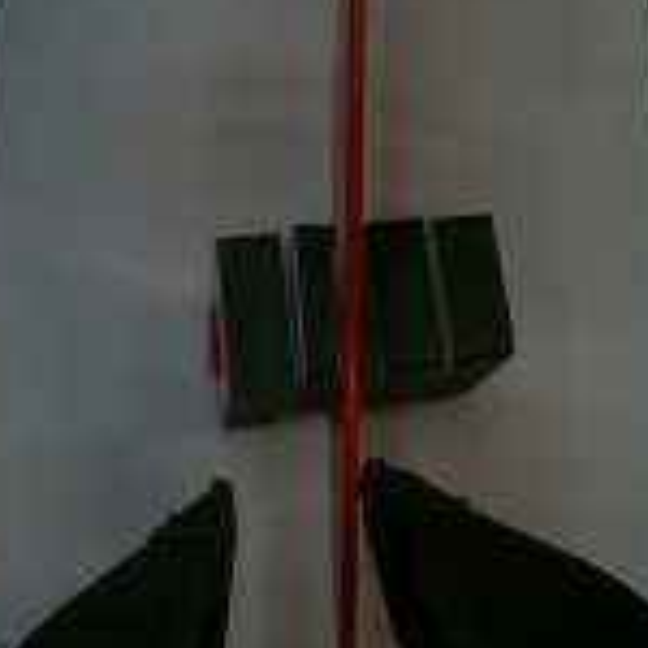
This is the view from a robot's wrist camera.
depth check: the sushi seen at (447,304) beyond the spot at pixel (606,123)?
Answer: Nope
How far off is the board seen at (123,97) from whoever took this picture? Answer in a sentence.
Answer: From the lens, the board seen at (123,97) is about 252 millimetres away.
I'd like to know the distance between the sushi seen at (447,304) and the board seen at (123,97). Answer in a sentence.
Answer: The Euclidean distance from the sushi seen at (447,304) to the board seen at (123,97) measures 134 millimetres.
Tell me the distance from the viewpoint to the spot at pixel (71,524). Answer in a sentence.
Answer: The camera sees the spot at pixel (71,524) at a depth of 209 millimetres.
